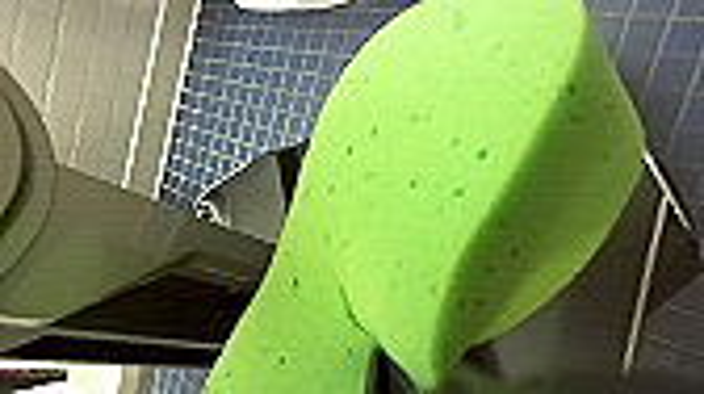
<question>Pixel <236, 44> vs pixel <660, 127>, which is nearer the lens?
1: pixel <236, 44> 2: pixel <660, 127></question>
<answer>2</answer>
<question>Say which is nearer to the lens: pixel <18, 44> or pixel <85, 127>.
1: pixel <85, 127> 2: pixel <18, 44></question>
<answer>2</answer>
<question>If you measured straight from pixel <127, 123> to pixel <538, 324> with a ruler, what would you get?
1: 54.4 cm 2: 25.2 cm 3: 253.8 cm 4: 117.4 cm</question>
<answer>4</answer>
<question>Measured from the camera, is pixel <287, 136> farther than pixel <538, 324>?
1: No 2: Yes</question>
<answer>2</answer>
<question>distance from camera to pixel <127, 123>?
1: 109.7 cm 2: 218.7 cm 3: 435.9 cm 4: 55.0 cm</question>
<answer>1</answer>
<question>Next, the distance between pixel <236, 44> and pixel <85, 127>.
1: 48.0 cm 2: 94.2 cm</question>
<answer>1</answer>
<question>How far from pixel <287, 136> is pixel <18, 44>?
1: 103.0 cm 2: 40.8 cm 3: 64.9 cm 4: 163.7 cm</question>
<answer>3</answer>
